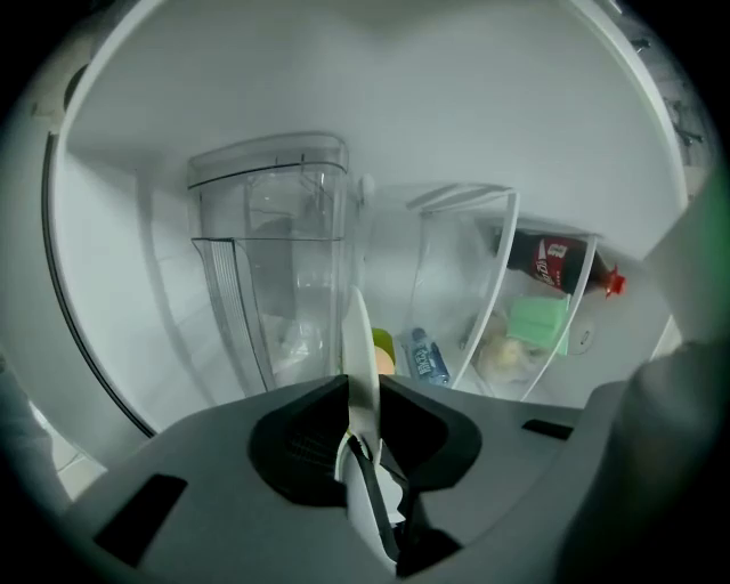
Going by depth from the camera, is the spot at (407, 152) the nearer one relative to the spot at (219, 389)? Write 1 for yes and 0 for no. 1
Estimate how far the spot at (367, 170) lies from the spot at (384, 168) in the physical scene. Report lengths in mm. 19 mm
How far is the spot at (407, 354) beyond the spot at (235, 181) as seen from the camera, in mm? 365 mm
